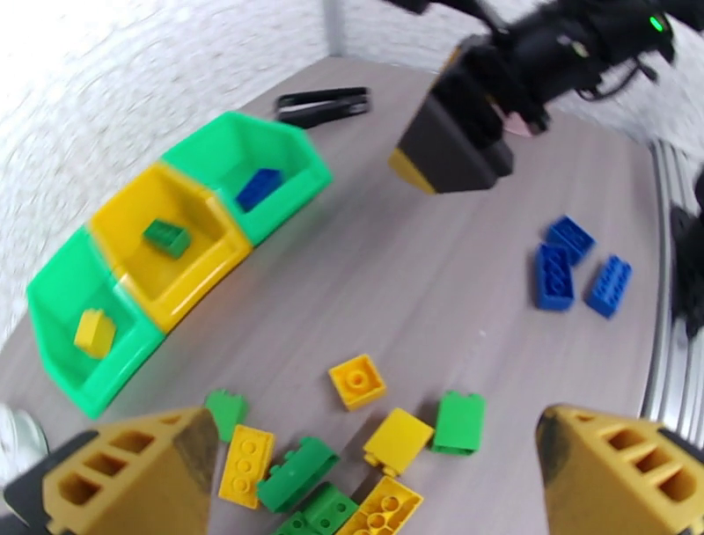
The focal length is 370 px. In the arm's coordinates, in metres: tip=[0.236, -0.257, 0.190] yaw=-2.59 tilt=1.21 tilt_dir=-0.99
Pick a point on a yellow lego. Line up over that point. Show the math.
Yellow lego: pixel (357, 381)
Going straight down, the gripper lands at: (391, 486)
Error right in the picture: about -0.024 m
Error up in the picture: about 0.084 m
Picture right, in the arm's axes = (cos(yaw), sin(yaw)) = (cos(-2.59), sin(-2.59)) = (-0.852, -0.524)
Picture up, in the arm's axes = (-sin(yaw), cos(yaw)) = (0.524, -0.852)
Move = error right * picture right + error up * picture up = -0.024 * (-0.852, -0.524) + 0.084 * (0.524, -0.852) = (0.064, -0.059) m
Goal = tip + move = (0.236, -0.257) + (0.064, -0.059) = (0.300, -0.316) m
Distance to move = sqrt(0.064^2 + (-0.059)^2) = 0.087 m
Lined up to begin with (within 0.02 m)? 0.087 >= 0.02, so no
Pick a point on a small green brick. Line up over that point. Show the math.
Small green brick: pixel (460, 413)
Going straight down, the gripper lands at: (391, 486)
Error right in the picture: about 0.049 m
Error up in the picture: about 0.049 m
Picture right, in the arm's axes = (cos(yaw), sin(yaw)) = (cos(-2.59), sin(-2.59)) = (-0.852, -0.524)
Picture up, in the arm's axes = (-sin(yaw), cos(yaw)) = (0.524, -0.852)
Move = error right * picture right + error up * picture up = 0.049 * (-0.852, -0.524) + 0.049 * (0.524, -0.852) = (-0.016, -0.067) m
Goal = tip + move = (0.236, -0.257) + (-0.016, -0.067) = (0.220, -0.324) m
Distance to move = sqrt((-0.016)^2 + (-0.067)^2) = 0.069 m
Lined up to begin with (within 0.02 m)? 0.069 >= 0.02, so no
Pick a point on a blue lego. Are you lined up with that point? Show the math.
Blue lego: pixel (605, 297)
Going straight down, the gripper lands at: (391, 486)
Error right in the picture: about 0.206 m
Error up in the picture: about 0.137 m
Picture right, in the arm's axes = (cos(yaw), sin(yaw)) = (cos(-2.59), sin(-2.59)) = (-0.852, -0.524)
Picture up, in the arm's axes = (-sin(yaw), cos(yaw)) = (0.524, -0.852)
Move = error right * picture right + error up * picture up = 0.206 * (-0.852, -0.524) + 0.137 * (0.524, -0.852) = (-0.104, -0.225) m
Goal = tip + move = (0.236, -0.257) + (-0.104, -0.225) = (0.132, -0.482) m
Distance to move = sqrt((-0.104)^2 + (-0.225)^2) = 0.248 m
Lined up (within 0.02 m)? 0.248 >= 0.02, so no
